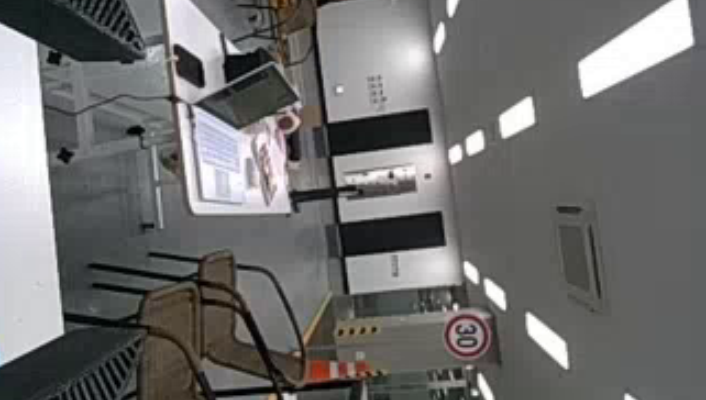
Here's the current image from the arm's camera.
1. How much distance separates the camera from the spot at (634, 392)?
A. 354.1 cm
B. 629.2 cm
A
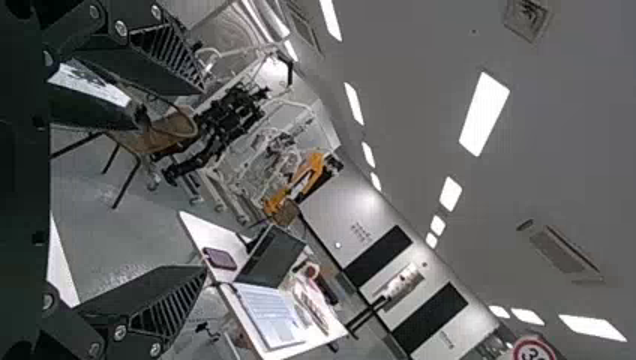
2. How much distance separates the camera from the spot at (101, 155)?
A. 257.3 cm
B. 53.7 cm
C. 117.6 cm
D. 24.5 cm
A
